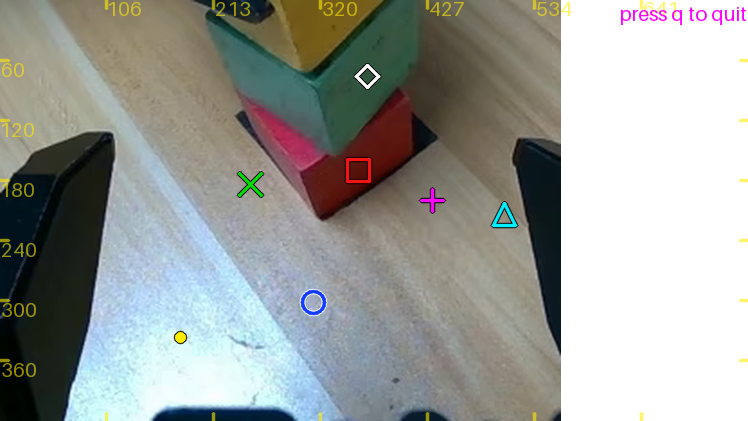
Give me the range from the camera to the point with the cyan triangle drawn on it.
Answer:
Approx. 227 mm.
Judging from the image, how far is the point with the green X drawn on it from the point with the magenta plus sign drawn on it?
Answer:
Approx. 62 mm.
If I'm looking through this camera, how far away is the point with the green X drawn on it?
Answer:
Approx. 251 mm.
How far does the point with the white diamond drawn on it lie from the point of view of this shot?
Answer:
Approx. 192 mm.
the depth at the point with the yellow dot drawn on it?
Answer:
Approx. 234 mm.
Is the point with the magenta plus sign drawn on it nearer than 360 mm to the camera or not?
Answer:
Yes.
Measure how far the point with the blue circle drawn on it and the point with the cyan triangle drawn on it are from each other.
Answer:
Approx. 66 mm.
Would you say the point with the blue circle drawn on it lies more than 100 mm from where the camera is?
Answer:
Yes.
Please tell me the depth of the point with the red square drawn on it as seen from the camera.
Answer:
Approx. 226 mm.
